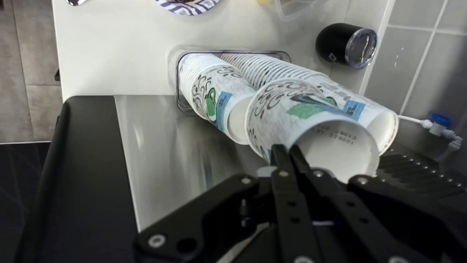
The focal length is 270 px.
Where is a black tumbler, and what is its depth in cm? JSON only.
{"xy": [336, 44], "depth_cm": 57.0}
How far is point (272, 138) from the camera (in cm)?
17.8
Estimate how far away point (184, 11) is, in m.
0.452
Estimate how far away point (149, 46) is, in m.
0.483
